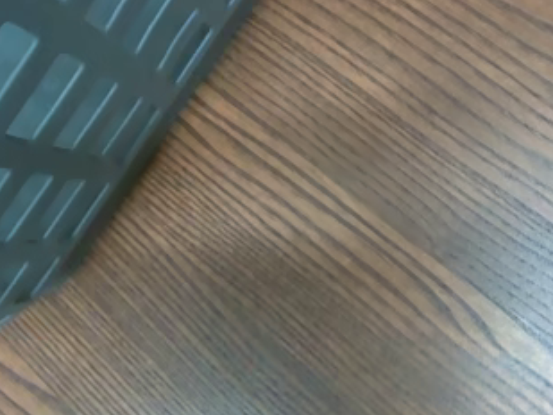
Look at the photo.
Query: how far the spot at (x=115, y=20) from the spot at (x=550, y=33)
Use millimetres.
Result: 183 millimetres
Query: how far the spot at (x=321, y=63) from the spot at (x=351, y=349)
Use millimetres.
Result: 128 millimetres
Query: how far the spot at (x=317, y=290) from the spot at (x=339, y=161)
Use millimetres.
Result: 58 millimetres
Query: How far into the scene is the spot at (x=321, y=63), counting from the camera? Use millimetres.
Result: 265 millimetres
Query: What depth would a depth sensor at the camera report for the spot at (x=339, y=161)? Use millimetres.
Result: 259 millimetres
Query: Out of the spot at (x=115, y=20) and the spot at (x=351, y=349), which is closer in?
Result: the spot at (x=115, y=20)
Query: What is the distance between the camera and the spot at (x=294, y=304)? Use millimetres.
Result: 258 millimetres
Query: What's the range from the camera to the spot at (x=550, y=33)? Use millimetres.
Result: 245 millimetres
